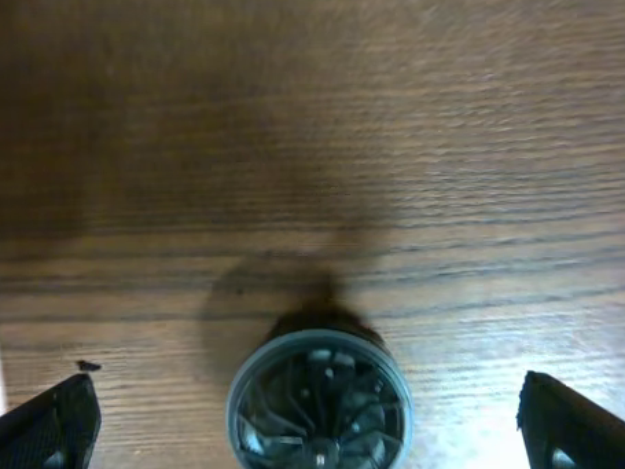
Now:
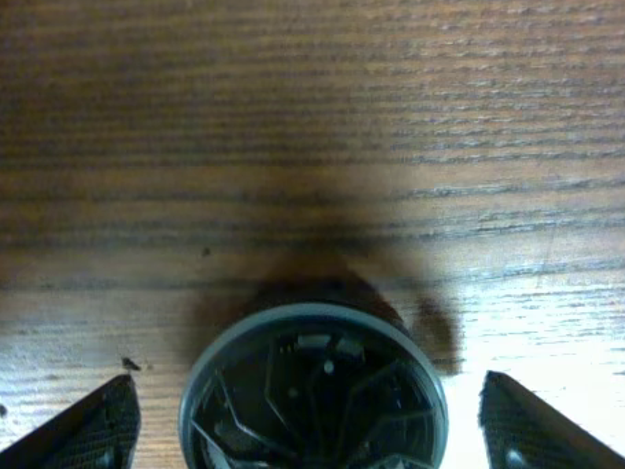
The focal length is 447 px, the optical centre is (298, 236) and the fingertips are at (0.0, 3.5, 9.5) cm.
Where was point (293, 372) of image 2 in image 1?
[305, 378]
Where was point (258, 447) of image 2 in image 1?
[282, 429]
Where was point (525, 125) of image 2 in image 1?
[466, 201]
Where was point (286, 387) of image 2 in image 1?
[301, 388]
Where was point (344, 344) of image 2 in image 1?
[340, 358]
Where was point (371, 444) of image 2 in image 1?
[359, 427]
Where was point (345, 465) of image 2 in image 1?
[340, 441]
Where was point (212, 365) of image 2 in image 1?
[249, 373]
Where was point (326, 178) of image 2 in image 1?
[328, 239]
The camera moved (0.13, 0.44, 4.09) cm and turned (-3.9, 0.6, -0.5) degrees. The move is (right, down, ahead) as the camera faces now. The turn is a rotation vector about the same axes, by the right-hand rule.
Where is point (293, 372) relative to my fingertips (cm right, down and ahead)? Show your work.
Match in image 1: (305, 378)
Lens distortion: small
Without the rotation = (305, 378) rotated by (3.9, -0.6, 0.5) degrees = (299, 345)
Disparity in y = 345 - 372 = -27 px
Pixels from centre = 345 - 236 = 109 px
Depth = (focal length * move down - pixels from centre * move ahead) / disparity = (447 * 0.44 - 109 * 4.09) / (-27) = (196.68 - 445.81) / (-27) = -249.13 / (-27) = 9.2 cm
Right of the camera = (x - centre x) * depth / focal length = (293 - 298) * 9.2 / 447 = -0.1 cm
Down from the camera = (y - centre y) * depth / focal length = (372 - 236) * 9.2 / 447 = 2.8 cm
From the fingertips = (right, down, depth) - fingertips = (-0.1, 2.8, 9.2) - (0.0, 3.5, 9.5) = (-0.1, -0.7, -0.3) cm
Between the fingers? yes
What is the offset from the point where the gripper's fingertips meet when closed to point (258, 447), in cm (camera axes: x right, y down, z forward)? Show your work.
Match in image 1: (282, 429)
Lens distortion: small
Without the rotation = (282, 429) rotated by (3.9, -0.6, 0.5) degrees = (276, 394)
Disparity in y = 394 - 447 = -53 px
Pixels from centre = 394 - 236 = 158 px
Depth = (focal length * move down - pixels from centre * move ahead) / disparity = (447 * 0.44 - 158 * 4.09) / (-53) = (196.68 - 646.22) / (-53) = -449.54 / (-53) = 8.5 cm
Right of the camera = (x - centre x) * depth / focal length = (258 - 298) * 8.5 / 447 = -0.8 cm
Down from the camera = (y - centre y) * depth / focal length = (447 - 236) * 8.5 / 447 = 4.0 cm
From the fingertips = (right, down, depth) - fingertips = (-0.8, 4.0, 8.5) - (0.0, 3.5, 9.5) = (-0.8, 0.5, -1.0) cm
Between the fingers? yes
